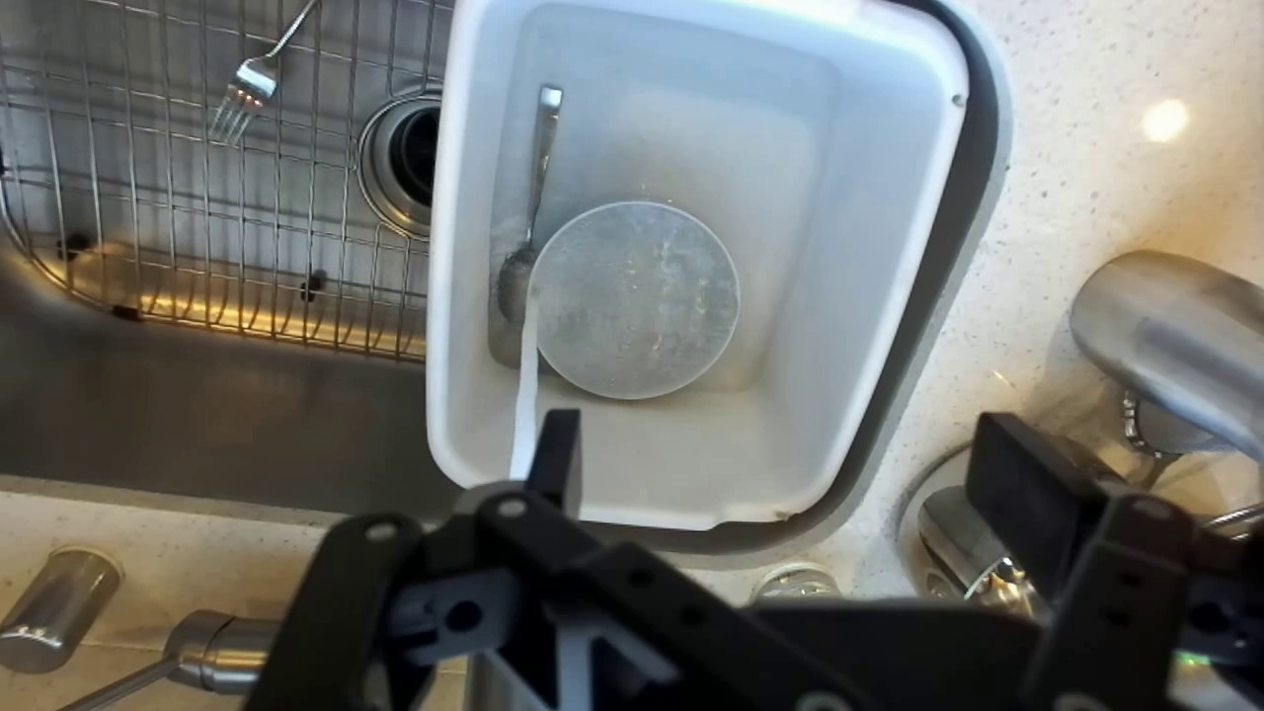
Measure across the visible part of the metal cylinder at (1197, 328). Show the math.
True size ≈ 8.1 cm
Edge pixels: (1157, 402), (1228, 274)
Size in the image = √((1228 − 1157)² + (402 − 274)²) = 146 px
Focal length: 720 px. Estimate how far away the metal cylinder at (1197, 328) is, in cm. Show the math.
Depth = focal length × true size / size in the image = 720 × 8.1 / 146 = 39.9 cm
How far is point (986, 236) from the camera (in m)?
0.440
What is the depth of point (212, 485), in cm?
49.9
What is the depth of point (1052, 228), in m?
0.440
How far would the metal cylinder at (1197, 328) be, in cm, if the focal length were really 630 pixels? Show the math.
Depth = focal length × true size / size in the image = 630 × 8.1 / 146 = 35.0 cm
